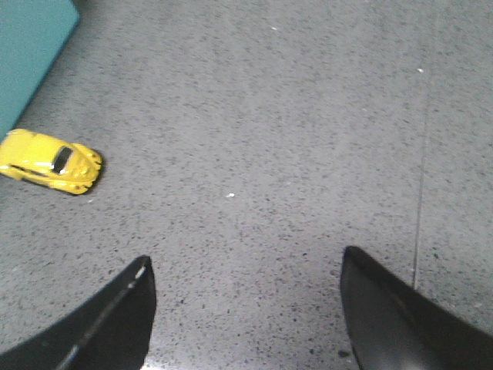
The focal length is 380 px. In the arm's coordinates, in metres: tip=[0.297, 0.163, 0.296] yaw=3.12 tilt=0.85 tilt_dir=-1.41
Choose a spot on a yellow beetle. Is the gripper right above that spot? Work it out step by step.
Yellow beetle: at (51, 162)
Where the gripper would land: (305, 333)
Error right in the picture ~ -0.202 m
Error up in the picture ~ 0.140 m
Picture right, in the arm's axes = (cos(yaw), sin(yaw)) = (cos(3.12), sin(3.12)) = (-1.000, 0.022)
Picture up, in the arm's axes = (-sin(yaw), cos(yaw)) = (-0.022, -1.000)
Move = error right * picture right + error up * picture up = -0.202 * (-1.000, 0.022) + 0.140 * (-0.022, -1.000) = (0.199, -0.144) m
New position = tip + move = (0.297, 0.163) + (0.199, -0.144) = (0.496, 0.019) m
Length of the move = sqrt(0.199**2 + (-0.144)**2) = 0.246 m
Lined up (within 0.02 m)? 0.246 >= 0.02, so no
